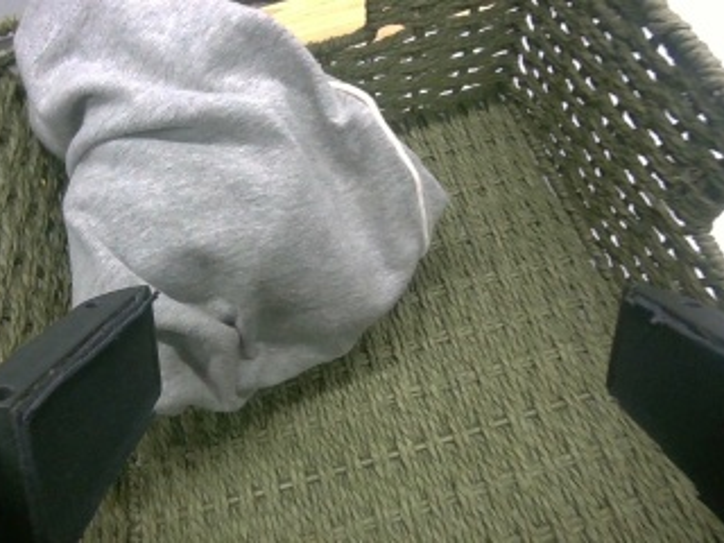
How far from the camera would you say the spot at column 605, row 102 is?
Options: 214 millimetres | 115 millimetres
214 millimetres
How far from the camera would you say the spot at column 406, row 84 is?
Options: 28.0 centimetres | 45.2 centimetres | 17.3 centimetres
28.0 centimetres
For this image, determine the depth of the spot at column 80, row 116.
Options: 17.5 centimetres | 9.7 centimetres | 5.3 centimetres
17.5 centimetres
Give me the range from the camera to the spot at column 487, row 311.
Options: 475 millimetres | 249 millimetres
249 millimetres
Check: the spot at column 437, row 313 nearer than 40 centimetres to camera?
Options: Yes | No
Yes
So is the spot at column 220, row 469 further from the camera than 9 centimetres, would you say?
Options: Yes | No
Yes
